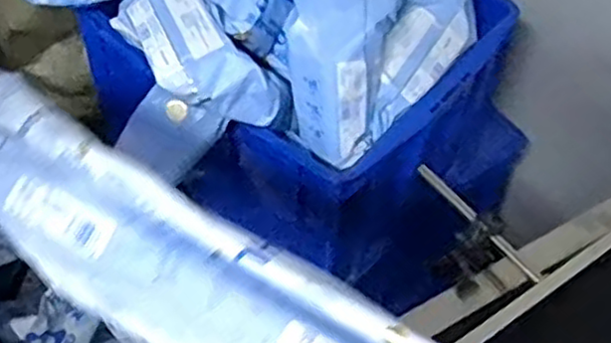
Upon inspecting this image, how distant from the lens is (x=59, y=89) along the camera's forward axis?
1602 millimetres

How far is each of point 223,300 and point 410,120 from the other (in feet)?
1.905

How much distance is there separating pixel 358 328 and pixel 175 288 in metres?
0.123

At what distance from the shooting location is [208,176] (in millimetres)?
1103

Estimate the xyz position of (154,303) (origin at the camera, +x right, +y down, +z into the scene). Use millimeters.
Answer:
(-100, 87, 471)

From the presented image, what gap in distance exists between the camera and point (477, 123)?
1.330 m

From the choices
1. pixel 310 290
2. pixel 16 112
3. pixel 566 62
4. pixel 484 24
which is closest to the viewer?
pixel 310 290

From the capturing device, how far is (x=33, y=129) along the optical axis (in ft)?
1.893

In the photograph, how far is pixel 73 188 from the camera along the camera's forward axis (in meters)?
0.514

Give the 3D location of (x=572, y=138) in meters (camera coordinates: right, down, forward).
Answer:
(0.507, -0.064, 1.404)

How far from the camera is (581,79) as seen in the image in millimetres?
1342

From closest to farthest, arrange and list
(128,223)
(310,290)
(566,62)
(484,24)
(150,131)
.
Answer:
(310,290) → (128,223) → (150,131) → (484,24) → (566,62)

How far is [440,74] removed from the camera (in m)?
0.997

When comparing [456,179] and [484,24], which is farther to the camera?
[456,179]

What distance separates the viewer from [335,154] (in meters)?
0.965

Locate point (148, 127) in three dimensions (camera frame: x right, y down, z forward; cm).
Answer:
(-21.8, -6.1, 97.9)

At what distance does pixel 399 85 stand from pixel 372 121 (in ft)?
0.207

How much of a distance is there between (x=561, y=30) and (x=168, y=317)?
111.0 cm

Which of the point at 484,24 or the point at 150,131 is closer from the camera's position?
the point at 150,131

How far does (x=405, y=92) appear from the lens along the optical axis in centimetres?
98.3

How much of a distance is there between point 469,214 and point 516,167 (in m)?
0.810

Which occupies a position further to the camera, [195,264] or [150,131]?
[150,131]

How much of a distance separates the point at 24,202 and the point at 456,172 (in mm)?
977
